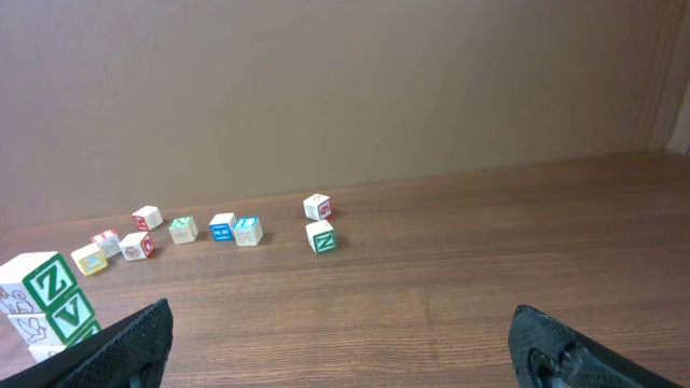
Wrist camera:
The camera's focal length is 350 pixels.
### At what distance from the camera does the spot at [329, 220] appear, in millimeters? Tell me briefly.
Looks like 535 millimeters.

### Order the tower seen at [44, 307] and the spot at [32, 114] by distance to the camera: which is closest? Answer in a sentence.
The tower seen at [44, 307] is closest.

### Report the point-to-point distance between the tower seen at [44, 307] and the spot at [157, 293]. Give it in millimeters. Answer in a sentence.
They're about 204 millimeters apart.

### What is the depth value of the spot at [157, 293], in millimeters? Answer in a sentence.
The spot at [157, 293] sits about 424 millimeters away.

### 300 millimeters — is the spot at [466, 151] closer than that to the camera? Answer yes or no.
no

